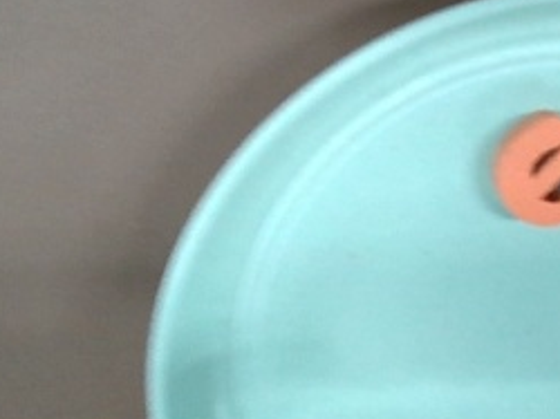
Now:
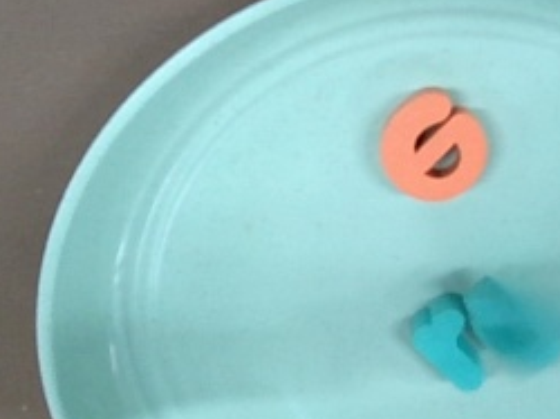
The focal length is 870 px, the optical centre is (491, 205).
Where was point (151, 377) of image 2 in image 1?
[251, 410]
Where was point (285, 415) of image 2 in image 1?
out of view
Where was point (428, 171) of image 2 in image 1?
[543, 196]
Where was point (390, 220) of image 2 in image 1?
[496, 245]
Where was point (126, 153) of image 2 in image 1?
[247, 184]
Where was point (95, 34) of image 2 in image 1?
[202, 62]
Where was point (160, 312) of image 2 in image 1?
[262, 344]
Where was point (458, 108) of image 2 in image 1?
out of view
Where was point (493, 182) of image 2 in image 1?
out of view
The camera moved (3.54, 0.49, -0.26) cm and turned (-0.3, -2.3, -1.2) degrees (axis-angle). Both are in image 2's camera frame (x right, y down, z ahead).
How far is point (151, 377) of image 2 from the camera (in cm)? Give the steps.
Same point in image 1: (251, 410)
Lens distortion: small
With the camera's turn undone = (251, 410) rotated by (0.3, 2.3, 1.2) degrees = (284, 398)
Disparity in x = 284 - 151 = 133 px
Pixels from centre = 284 - 491 = -207 px
Depth = (focal length * move right - pixels from centre * move ahead) / disparity = (870 * 3.54 - (-207) * (-0.26)) / 133 = (3079.8 - 53.82) / 133 = 3025.98 / 133 = 22.8 cm
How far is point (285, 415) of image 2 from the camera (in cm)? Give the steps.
Same point in image 1: out of view, so can't triangulate
Depth ≈ 24.0 cm
